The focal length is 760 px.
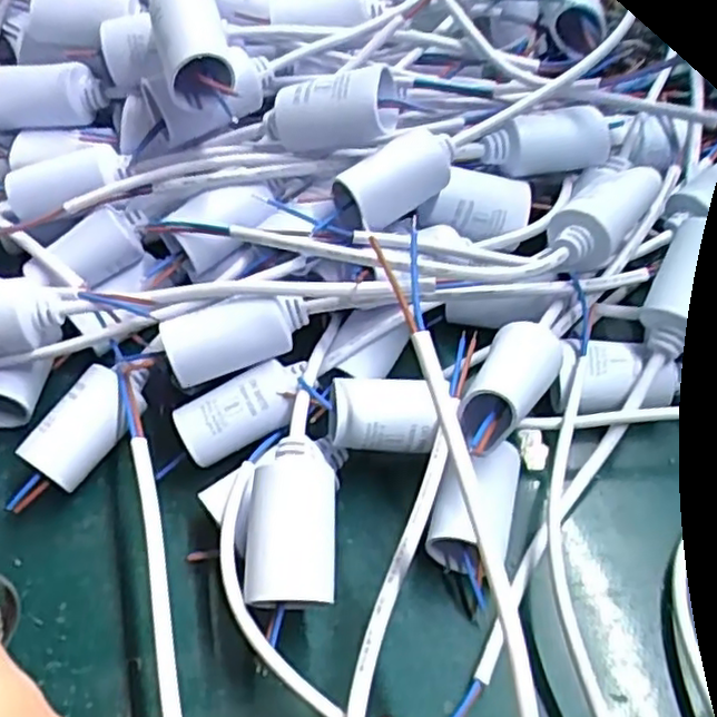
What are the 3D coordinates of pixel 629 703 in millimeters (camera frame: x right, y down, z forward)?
(84, 107, 237)

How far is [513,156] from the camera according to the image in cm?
31.1

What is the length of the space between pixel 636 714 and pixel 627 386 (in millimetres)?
110

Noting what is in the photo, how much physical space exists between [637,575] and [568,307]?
0.099 m

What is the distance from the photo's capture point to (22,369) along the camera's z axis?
0.948ft

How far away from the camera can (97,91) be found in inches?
13.19

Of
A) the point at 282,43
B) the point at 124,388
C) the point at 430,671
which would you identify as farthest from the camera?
the point at 282,43

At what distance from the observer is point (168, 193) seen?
300mm

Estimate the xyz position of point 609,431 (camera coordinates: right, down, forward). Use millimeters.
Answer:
(91, 26, 275)

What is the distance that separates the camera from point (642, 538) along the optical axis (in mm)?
267

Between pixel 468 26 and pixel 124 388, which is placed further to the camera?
pixel 468 26

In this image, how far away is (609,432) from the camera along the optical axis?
27.5 cm

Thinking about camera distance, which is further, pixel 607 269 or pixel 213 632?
pixel 607 269

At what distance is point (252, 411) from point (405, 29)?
0.180 m

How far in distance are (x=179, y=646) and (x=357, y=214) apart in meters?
0.162

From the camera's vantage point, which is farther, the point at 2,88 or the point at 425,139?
the point at 2,88

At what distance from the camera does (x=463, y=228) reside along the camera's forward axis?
1.010ft

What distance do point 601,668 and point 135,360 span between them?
192 millimetres

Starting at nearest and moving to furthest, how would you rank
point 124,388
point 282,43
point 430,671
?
point 430,671 → point 124,388 → point 282,43

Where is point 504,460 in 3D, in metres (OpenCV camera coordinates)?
(0.051, 0.036, 0.266)

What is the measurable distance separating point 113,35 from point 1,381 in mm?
148

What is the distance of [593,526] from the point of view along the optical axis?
272 millimetres

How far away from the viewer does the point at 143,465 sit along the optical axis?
0.855ft
